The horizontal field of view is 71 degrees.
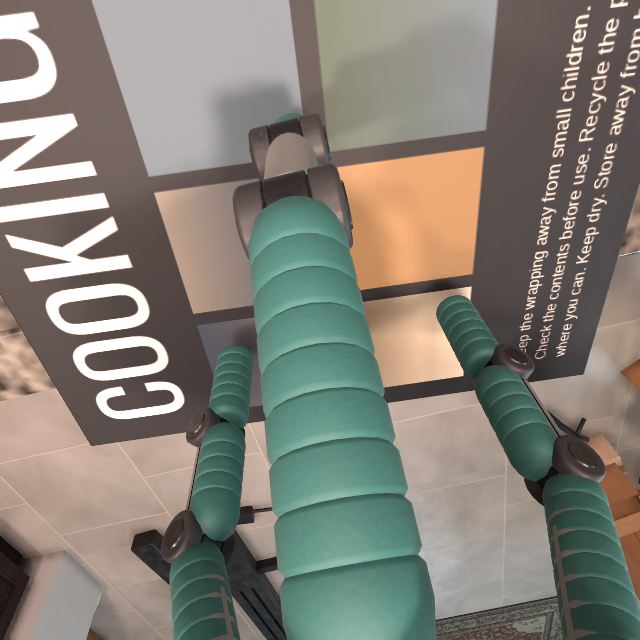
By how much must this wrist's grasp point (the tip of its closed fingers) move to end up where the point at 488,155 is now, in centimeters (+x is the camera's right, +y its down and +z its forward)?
(6.1, -5.2, -0.2)

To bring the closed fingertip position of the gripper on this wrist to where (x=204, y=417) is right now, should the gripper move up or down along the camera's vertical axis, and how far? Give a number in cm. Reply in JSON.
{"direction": "down", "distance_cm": 4.8}

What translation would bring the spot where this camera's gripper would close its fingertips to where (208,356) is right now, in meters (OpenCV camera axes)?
(-0.058, 0.029, 0.039)

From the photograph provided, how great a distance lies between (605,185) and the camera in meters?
0.185

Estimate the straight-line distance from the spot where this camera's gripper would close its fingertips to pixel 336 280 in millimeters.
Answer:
115

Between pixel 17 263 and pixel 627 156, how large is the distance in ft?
0.812

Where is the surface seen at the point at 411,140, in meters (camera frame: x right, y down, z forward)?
(0.034, -0.067, 0.168)

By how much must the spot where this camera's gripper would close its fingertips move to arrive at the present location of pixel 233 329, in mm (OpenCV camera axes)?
(-44, 16, 32)

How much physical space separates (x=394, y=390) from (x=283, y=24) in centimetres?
17.0

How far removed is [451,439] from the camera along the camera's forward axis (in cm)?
167.4

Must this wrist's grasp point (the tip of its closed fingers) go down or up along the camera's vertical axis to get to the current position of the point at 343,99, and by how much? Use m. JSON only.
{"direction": "up", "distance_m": 0.066}

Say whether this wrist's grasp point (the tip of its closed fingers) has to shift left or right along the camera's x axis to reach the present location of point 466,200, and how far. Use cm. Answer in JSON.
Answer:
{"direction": "right", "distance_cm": 5.5}

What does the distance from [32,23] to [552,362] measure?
0.260 m

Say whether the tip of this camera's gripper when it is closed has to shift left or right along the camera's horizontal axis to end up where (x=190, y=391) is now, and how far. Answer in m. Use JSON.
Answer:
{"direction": "left", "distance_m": 0.069}

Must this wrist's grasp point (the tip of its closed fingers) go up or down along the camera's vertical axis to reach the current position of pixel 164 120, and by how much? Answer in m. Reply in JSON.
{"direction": "up", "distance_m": 0.058}

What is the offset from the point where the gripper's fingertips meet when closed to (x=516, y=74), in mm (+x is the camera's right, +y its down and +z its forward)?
(65, -75, -17)

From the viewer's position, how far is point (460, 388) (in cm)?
24.2

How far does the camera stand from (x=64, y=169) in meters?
0.163

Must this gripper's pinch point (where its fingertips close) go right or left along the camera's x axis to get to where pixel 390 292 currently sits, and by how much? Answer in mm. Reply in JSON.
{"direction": "right", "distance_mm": 28}

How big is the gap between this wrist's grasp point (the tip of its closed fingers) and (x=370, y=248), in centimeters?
3.0
